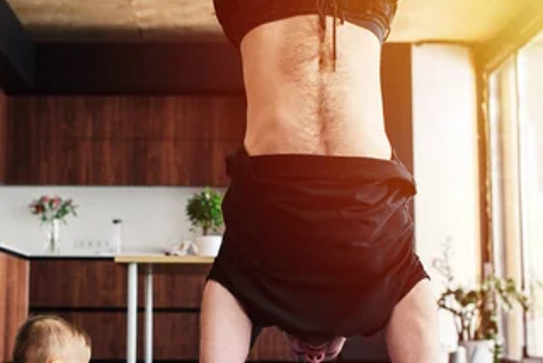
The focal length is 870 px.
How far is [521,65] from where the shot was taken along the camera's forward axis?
24.8 feet

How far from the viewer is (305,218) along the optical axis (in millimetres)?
1758

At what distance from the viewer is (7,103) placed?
7.88 meters

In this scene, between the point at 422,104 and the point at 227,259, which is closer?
the point at 227,259

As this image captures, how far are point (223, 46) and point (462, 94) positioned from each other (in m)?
2.24

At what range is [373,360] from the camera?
779cm

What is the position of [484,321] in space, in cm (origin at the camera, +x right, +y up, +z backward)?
(172, -114, -722)

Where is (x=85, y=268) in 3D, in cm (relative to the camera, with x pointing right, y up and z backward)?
(-164, -77, -757)

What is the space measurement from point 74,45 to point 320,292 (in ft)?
22.0

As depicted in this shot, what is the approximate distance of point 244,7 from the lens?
5.96 feet

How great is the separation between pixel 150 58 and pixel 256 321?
21.1ft

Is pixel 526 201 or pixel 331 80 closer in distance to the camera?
pixel 331 80

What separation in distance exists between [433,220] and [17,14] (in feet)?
13.4

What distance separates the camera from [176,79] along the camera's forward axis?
7.99 meters

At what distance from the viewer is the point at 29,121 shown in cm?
797

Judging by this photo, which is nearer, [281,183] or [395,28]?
[281,183]

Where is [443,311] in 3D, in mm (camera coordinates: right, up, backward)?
(1541, -1168, -7967)

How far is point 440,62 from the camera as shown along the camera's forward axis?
8.28m

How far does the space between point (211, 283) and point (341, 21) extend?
610 millimetres

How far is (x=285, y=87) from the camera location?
5.90 feet

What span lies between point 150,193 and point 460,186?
2.89 m
